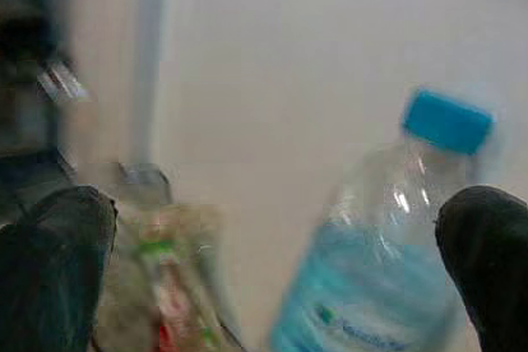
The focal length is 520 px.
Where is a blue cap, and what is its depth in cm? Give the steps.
Position in the image: (452, 125)
Opposite edges: (407, 109), (485, 137)
Span in pixels = √((485 - 407)² + (137 - 109)²) = 83 px
Real span ≈ 2.9 cm
Depth = focal length × real span / span in pixels = 520 × 2.9 / 83 = 18.2 cm
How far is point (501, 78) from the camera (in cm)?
18.6
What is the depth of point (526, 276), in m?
0.073
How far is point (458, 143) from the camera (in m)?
0.186
